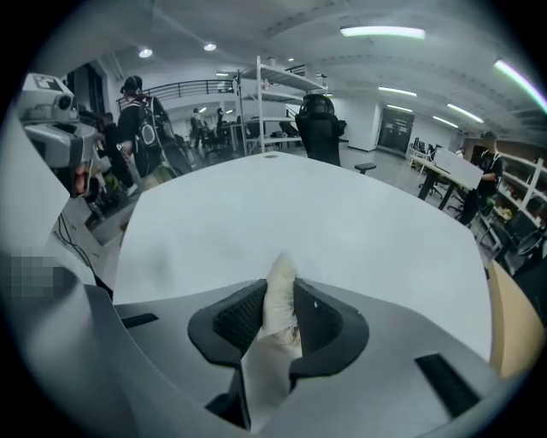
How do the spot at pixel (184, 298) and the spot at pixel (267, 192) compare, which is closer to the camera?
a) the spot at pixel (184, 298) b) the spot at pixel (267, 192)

a

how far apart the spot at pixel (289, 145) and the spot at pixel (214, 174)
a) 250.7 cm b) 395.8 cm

b

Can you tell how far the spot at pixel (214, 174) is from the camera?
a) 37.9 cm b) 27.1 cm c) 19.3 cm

a

